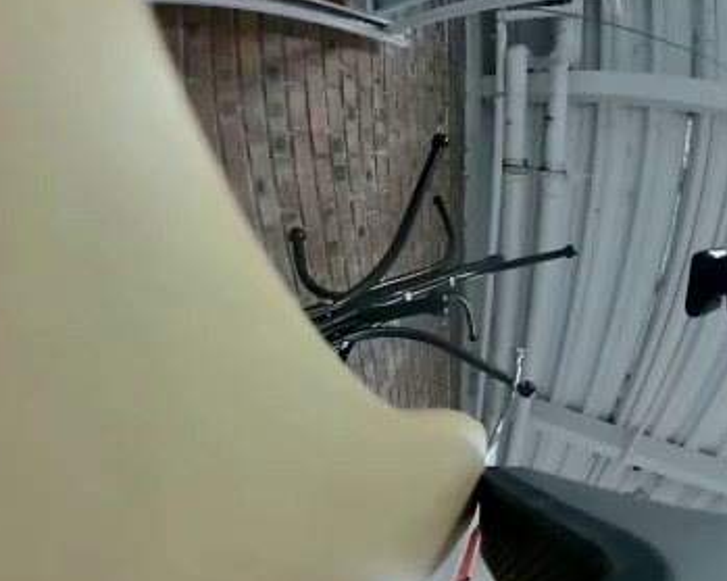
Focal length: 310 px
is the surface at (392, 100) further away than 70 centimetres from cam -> Yep
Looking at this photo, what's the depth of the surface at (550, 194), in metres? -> 1.105 metres
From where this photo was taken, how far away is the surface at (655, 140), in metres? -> 0.983 metres
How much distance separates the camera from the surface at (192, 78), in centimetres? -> 58.1 centimetres
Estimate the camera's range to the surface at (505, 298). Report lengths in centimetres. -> 142.4 centimetres
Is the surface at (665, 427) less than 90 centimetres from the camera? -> Nope
